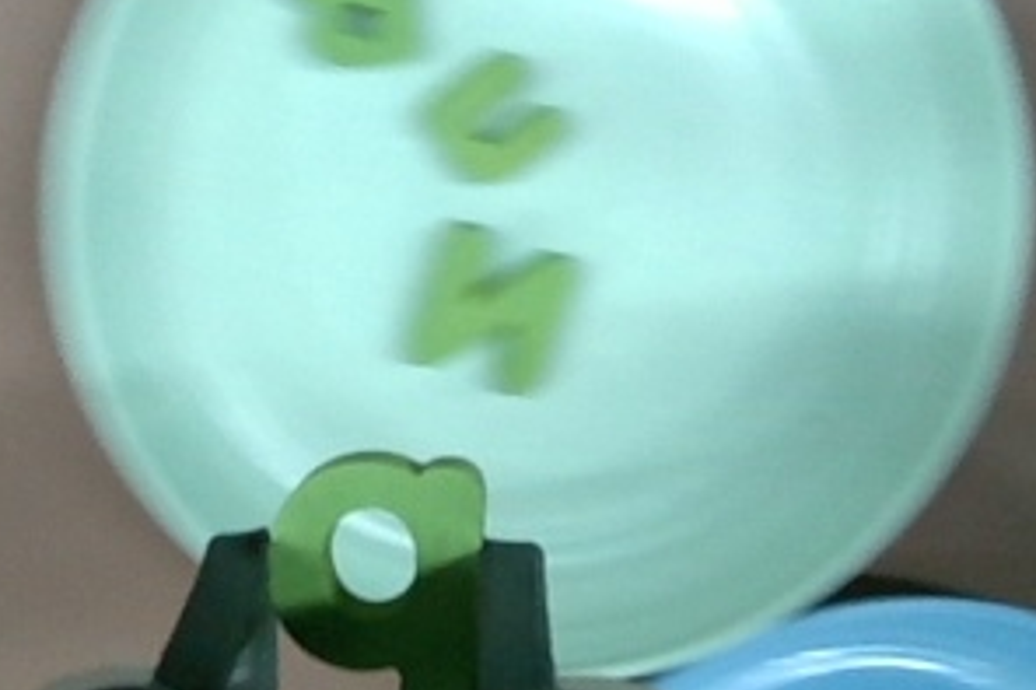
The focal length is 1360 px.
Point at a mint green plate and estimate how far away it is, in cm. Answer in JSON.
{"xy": [537, 110], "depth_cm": 29.2}
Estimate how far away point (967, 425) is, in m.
0.285
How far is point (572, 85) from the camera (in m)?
0.294
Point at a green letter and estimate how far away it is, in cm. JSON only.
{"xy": [474, 302], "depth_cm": 29.4}
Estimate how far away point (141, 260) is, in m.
0.279
